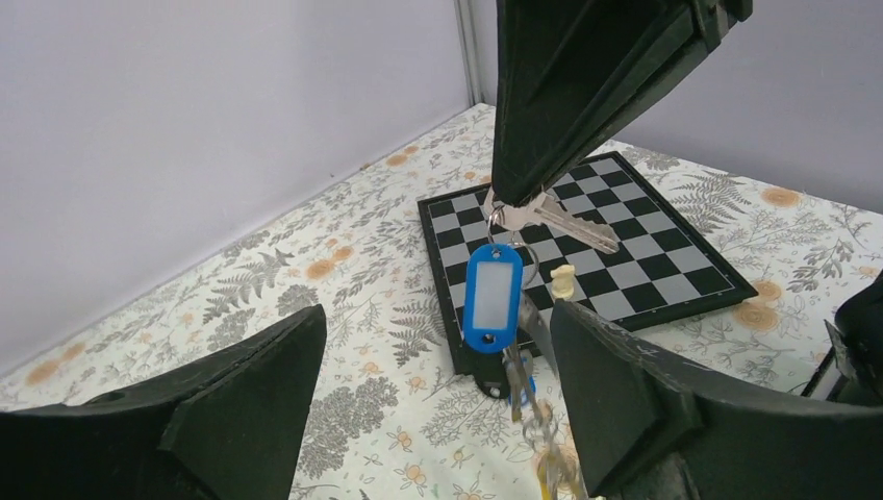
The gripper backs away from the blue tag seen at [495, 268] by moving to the left.
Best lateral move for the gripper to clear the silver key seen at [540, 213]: left.
